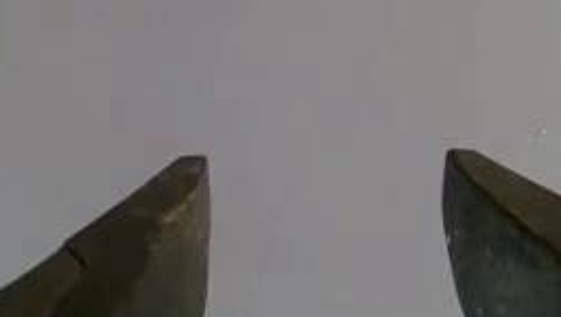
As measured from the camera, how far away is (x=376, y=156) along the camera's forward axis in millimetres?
285

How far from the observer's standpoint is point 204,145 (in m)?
0.290

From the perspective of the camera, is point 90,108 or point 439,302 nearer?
point 439,302

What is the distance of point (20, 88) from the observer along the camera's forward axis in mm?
301

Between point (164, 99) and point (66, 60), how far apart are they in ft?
0.158

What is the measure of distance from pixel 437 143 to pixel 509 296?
0.202 m

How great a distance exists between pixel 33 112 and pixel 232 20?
9.3 cm

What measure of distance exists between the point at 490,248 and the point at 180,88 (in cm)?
22.0

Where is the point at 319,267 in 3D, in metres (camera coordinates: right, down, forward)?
(0.015, 0.040, 0.276)

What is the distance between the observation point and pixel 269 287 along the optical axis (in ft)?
0.904

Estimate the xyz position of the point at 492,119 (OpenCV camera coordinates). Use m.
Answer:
(0.083, -0.016, 0.285)

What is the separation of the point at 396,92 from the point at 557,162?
0.067 meters

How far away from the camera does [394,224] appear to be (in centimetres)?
27.8

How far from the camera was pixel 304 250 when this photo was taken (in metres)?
0.278

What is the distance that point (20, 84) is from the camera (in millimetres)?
302

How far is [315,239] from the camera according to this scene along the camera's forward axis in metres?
0.279

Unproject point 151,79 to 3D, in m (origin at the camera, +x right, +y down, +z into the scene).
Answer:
(-0.054, -0.033, 0.298)

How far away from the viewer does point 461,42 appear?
0.294 metres
